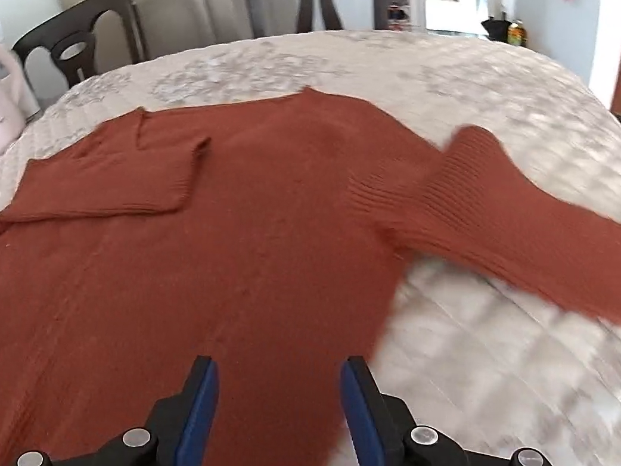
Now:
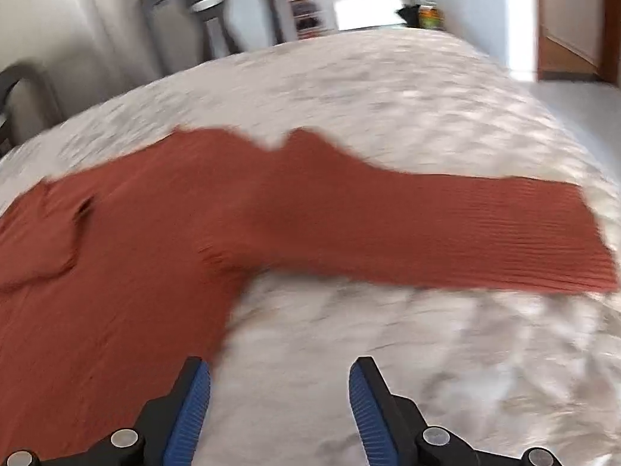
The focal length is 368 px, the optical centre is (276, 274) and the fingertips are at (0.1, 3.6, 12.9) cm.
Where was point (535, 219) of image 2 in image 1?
out of view
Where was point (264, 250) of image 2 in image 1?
[443, 240]
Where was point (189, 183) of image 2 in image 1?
[335, 149]
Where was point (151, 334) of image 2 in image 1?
[305, 302]
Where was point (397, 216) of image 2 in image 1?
[551, 237]
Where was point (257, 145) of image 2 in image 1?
[408, 128]
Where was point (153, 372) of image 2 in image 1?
[302, 342]
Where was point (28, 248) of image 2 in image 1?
[122, 178]
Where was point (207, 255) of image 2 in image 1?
[380, 230]
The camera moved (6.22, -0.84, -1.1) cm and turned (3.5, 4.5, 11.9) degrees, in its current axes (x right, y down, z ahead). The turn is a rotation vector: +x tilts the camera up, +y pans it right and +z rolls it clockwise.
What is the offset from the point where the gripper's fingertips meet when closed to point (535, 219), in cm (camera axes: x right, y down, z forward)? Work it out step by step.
In image 1: out of view, so can't triangulate
Depth by eye ≈ 14.9 cm
Right of the camera ≈ 12.9 cm
Down from the camera ≈ -2.7 cm
Offset = (right, down, depth) − fingertips = (12.9, -2.7, 14.9) − (0.1, 3.6, 12.9) = (12.8, -6.3, 2.0) cm
Would the fingertips close on that exact spot? no
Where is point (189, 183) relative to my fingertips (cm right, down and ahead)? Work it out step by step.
In image 1: (335, 149)
Lens distortion: small
Corrected for the turn = (335, 149) rotated by (-3.5, -4.5, -11.9) degrees = (281, 168)
Parallax in x = 281 − 189 = 92 px
Pixels from centre = 281 − 276 = 5 px
Depth = (focal length × move right − pixels from centre × move ahead) / parallax = (368 × 6.22 − 5 × (-1.1)) / 92 = (2288.96 − (-5.5)) / 92 = 2294.46 / 92 = 24.9 cm
Right of the camera ≈ -6.2 cm
Down from the camera ≈ -6.4 cm
Offset = (right, down, depth) − fingertips = (-6.2, -6.4, 24.9) − (0.1, 3.6, 12.9) = (-6.3, -10.0, 12.0) cm
Would the fingertips close on that exact spot? no
